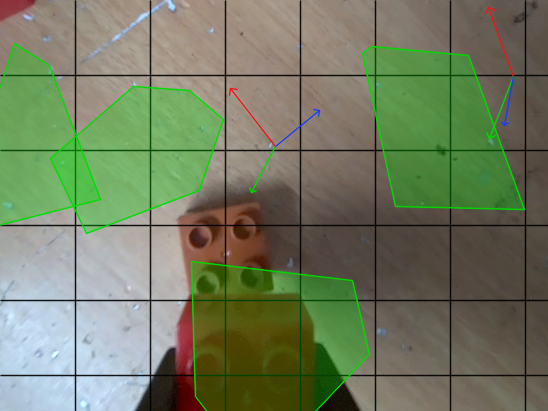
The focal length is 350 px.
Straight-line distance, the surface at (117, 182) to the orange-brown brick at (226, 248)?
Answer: Roughly 2.2 in
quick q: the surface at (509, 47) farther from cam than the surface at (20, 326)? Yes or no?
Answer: Yes
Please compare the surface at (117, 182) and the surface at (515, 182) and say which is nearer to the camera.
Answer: The surface at (117, 182)
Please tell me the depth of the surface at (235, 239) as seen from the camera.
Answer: Roughly 5.1 in
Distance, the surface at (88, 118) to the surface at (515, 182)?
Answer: Roughly 7.4 in
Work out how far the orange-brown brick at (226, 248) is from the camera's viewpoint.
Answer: Roughly 5.2 in
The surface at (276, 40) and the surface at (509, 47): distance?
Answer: Roughly 4.1 in
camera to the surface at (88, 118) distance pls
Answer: Roughly 5.5 in
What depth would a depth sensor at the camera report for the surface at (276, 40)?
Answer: Roughly 5.9 in
